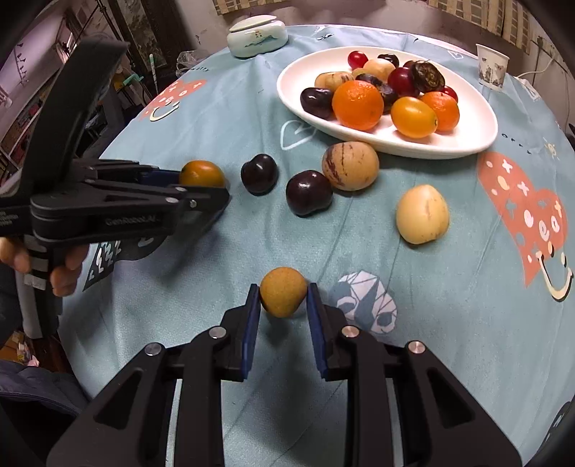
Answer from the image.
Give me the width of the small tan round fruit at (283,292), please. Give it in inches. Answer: approximately 0.9 in
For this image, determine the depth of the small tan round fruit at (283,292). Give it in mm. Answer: approximately 108 mm
